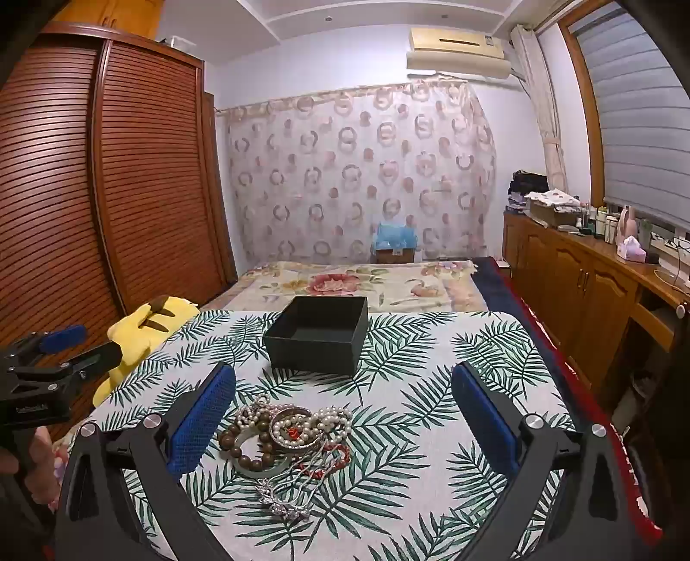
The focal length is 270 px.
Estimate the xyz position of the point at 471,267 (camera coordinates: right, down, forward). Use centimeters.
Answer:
(72.3, -13.1, 137.6)

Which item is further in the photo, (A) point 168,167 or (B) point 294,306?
(A) point 168,167

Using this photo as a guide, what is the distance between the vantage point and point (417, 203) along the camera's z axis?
6.728 ft

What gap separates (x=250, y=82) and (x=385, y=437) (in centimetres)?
270.9

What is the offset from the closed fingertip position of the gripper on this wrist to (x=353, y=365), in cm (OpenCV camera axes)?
(1.3, 6.2, 21.1)

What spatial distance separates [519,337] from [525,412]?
0.16 meters

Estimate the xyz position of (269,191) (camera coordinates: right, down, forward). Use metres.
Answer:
(-0.651, -0.872, 2.166)

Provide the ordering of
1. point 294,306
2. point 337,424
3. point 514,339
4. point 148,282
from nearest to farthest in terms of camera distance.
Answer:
point 337,424 < point 514,339 < point 294,306 < point 148,282

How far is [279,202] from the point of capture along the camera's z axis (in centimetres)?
219.7

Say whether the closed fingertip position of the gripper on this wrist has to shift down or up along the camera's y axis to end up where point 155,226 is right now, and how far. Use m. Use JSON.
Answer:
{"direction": "up", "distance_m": 0.316}

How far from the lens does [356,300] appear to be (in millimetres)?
436

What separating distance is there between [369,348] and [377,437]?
163mm

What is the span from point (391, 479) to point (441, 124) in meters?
2.28

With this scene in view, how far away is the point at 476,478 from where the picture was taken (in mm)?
183

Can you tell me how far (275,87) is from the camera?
177.6 centimetres

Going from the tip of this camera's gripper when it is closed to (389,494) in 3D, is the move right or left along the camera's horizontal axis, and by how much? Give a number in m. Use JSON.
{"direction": "right", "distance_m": 0.041}

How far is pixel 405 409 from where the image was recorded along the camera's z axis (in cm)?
28.3

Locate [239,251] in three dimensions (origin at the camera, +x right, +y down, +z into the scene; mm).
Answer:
(-1005, -381, 2437)

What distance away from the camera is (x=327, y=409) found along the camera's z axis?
285 mm

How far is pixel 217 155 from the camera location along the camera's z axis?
200.7 cm

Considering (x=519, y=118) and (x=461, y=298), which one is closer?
(x=461, y=298)

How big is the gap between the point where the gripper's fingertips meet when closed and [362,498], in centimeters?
16.4

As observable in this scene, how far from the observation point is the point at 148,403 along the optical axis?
11.81 inches

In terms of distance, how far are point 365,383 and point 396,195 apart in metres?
1.99

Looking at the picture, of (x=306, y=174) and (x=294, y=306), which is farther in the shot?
(x=306, y=174)

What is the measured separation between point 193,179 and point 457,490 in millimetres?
1530

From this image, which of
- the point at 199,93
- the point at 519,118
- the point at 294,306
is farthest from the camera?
the point at 519,118
